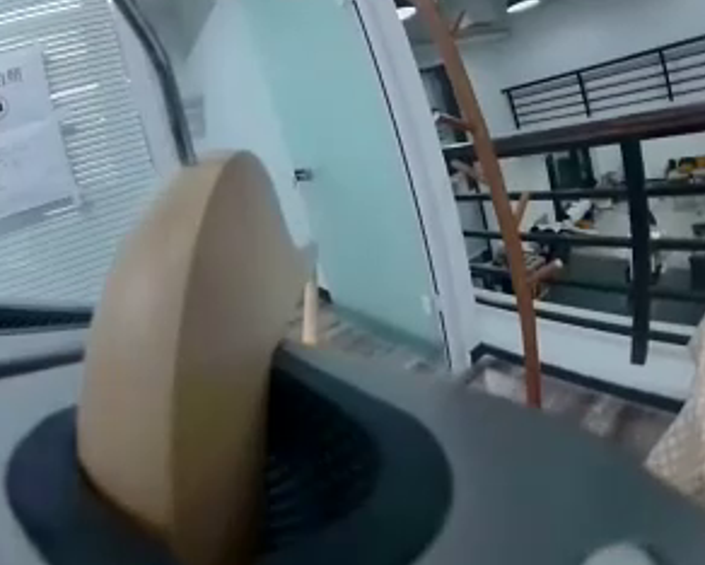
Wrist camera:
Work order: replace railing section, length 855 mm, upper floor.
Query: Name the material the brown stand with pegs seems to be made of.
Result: It looks like wood.
Query: Judging by depth only, is pixel column 527, row 290 nearer to the viewer than pixel column 573, row 85?
Result: Yes.
Query: i need the depth for the point at column 6, row 138
Result: 0.6 m.
Query: Say the depth of pixel column 520, row 85.
Result: 6.9 m.
Query: Who's farther from the camera here, pixel column 307, row 42 or pixel column 469, row 44?
Result: Pixel column 469, row 44.
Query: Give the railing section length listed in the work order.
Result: 855 mm
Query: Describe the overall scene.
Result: The view is a tilted indoor scene, with a large tan curved object rising from a dark oval opening in a grey surface. Behind it are window blinds with a printed sheet in front, a pale green door panel and a brown stand with pegs. On the right, dark railings look out over another area with cluttered items.
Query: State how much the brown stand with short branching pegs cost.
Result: Can't tell from the photo.
